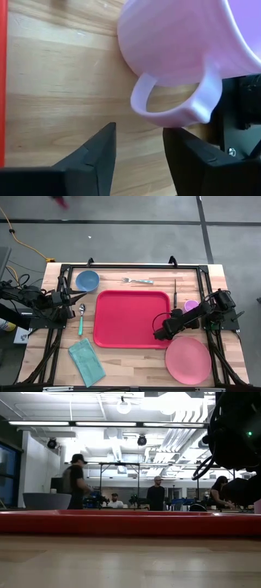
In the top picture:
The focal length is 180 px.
Is it the case that the cup seen at (184, 37) lies farther from the camera than the spot at pixel (73, 12)?
Answer: no
the spot at pixel (126, 10) further from lens than the spot at pixel (179, 134)
Answer: yes
Which of the spot at pixel (82, 156) or the spot at pixel (79, 79) is the shorter distance from the camera?
Answer: the spot at pixel (82, 156)
Not the pixel distance, the real one: how far is the cup seen at (184, 37) from the spot at pixel (73, 12)? Round it.
Answer: 3 in
the spot at pixel (154, 53) further than 3 in from cam
Answer: yes
